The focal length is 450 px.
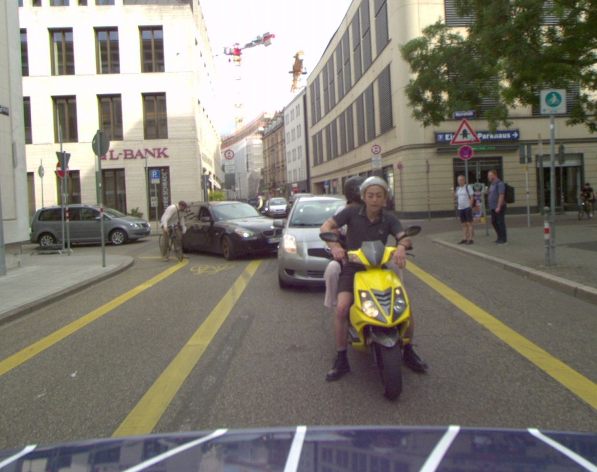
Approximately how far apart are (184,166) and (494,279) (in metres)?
19.5

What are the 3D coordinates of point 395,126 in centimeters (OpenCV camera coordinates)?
(606, -686, 2766)

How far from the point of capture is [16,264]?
10844 millimetres

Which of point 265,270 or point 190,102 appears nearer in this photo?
point 265,270

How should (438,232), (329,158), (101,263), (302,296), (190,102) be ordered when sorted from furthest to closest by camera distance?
(329,158), (190,102), (438,232), (101,263), (302,296)

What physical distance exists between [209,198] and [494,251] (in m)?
21.6

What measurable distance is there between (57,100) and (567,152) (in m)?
29.1

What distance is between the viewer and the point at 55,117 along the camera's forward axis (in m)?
24.3

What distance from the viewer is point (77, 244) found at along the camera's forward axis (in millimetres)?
17066

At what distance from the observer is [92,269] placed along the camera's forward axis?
11085 millimetres

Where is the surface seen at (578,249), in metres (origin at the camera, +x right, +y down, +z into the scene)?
(6.21, 0.27, 9.99)

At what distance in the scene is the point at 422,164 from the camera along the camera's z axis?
25.5m

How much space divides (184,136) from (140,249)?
1013 centimetres

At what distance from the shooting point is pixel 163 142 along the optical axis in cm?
2444

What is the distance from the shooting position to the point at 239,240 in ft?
36.0

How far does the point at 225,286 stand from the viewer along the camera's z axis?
8686mm

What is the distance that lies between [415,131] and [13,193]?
67.6 feet

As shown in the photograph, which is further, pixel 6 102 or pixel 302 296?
pixel 6 102

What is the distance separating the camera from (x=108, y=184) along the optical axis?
92.1 feet

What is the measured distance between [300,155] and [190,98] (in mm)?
46132

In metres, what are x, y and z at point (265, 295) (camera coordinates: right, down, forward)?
(-0.55, 0.97, 7.69)

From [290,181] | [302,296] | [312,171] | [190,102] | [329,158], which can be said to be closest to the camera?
[302,296]

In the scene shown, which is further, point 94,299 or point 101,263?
point 101,263
